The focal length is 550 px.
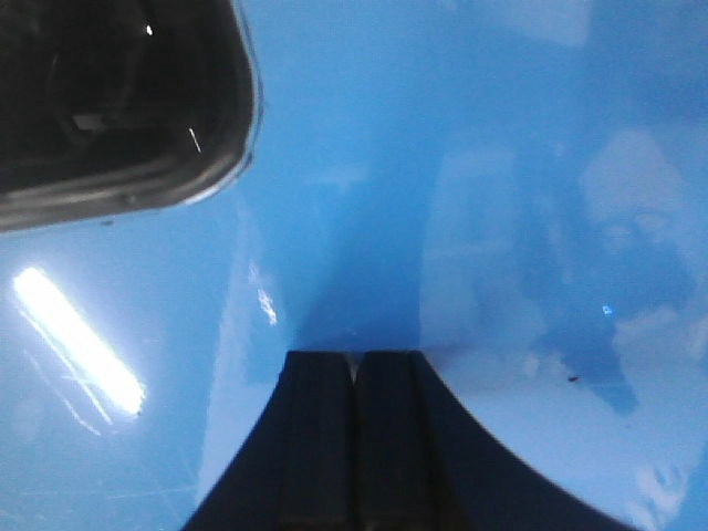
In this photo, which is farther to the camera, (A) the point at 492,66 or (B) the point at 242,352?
(B) the point at 242,352

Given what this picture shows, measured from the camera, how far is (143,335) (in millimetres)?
105

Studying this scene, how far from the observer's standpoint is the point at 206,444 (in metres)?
0.12

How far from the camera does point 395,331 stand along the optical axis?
0.356 ft

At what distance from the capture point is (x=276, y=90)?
0.284ft

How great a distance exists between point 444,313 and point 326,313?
2.3cm

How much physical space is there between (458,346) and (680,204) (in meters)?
0.05

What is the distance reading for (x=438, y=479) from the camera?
0.07 m

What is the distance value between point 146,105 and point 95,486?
89 mm

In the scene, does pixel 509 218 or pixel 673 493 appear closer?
pixel 509 218

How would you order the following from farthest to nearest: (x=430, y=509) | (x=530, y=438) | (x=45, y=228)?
(x=530, y=438) → (x=45, y=228) → (x=430, y=509)

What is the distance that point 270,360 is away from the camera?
11.0 centimetres

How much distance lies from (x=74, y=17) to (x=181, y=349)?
6.1 centimetres

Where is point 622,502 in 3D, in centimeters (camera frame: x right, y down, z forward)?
(6.2, 5.9, 12.5)

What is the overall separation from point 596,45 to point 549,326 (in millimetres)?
53

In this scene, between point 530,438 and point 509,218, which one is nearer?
point 509,218

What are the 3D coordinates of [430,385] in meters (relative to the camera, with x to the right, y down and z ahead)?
(0.014, 0.024, 0.093)

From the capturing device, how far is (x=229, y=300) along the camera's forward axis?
4.07 inches

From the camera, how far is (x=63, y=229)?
0.10 meters

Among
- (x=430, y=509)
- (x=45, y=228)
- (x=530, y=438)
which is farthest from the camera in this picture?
(x=530, y=438)

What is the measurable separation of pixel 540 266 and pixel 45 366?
9.7 cm

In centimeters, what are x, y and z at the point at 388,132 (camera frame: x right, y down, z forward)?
(0.6, -1.9, 9.1)

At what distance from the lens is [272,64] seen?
8.5cm
